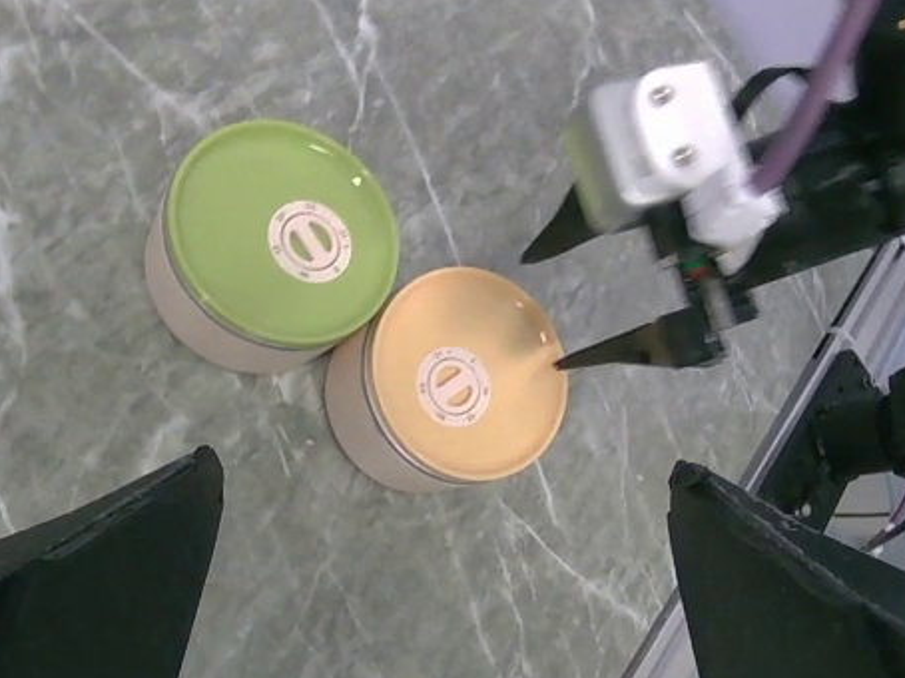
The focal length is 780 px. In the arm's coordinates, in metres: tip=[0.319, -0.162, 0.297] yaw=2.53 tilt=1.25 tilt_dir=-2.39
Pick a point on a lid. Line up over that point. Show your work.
Lid: at (280, 220)
Spot straight below the gripper: (170, 568)
Error right in the picture ≈ 0.019 m
Error up in the picture ≈ 0.163 m
Picture right, in the arm's axes = (cos(yaw), sin(yaw)) = (cos(2.53), sin(2.53)) = (-0.819, 0.574)
Picture up, in the arm's axes = (-sin(yaw), cos(yaw)) = (-0.574, -0.819)
Move = error right × picture right + error up × picture up = 0.019 × (-0.819, 0.574) + 0.163 × (-0.574, -0.819) = (-0.109, -0.123) m
Goal = tip + move = (0.319, -0.162) + (-0.109, -0.123) = (0.210, -0.285) m
Length of the move = √((-0.109)² + (-0.123)²) = 0.164 m
Already lined up (within 0.02 m)? 0.164 ≥ 0.02, so no
